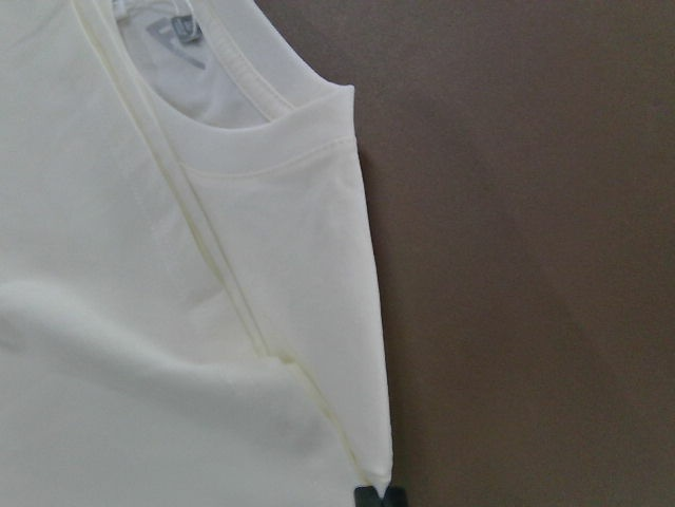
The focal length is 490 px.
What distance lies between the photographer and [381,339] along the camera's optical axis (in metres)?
0.20

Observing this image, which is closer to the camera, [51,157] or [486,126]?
[486,126]

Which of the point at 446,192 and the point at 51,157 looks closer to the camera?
the point at 446,192

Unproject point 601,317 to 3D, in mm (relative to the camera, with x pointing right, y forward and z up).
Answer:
(106, 197, -26)

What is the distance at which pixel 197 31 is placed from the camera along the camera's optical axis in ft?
0.75

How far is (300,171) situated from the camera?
0.22 meters

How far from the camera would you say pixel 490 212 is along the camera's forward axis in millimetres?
207

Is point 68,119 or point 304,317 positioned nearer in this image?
point 304,317

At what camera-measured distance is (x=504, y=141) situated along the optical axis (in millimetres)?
209

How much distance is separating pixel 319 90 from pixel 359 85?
0.060ft

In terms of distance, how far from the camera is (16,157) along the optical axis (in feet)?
0.77

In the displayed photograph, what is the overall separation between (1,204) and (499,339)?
0.789ft

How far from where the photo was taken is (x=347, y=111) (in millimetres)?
218

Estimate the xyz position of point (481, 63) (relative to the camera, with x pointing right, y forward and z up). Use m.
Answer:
(0.062, 0.213, 0.082)

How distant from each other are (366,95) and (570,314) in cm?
12.8

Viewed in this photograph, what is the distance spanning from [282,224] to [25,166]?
130mm

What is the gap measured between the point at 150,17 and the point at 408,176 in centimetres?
14.2

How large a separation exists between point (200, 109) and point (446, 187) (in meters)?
0.12

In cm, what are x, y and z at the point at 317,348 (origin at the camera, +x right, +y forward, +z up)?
(-0.9, 20.4, -4.0)

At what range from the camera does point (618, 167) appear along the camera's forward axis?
20.1 centimetres

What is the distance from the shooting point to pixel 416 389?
20.5cm
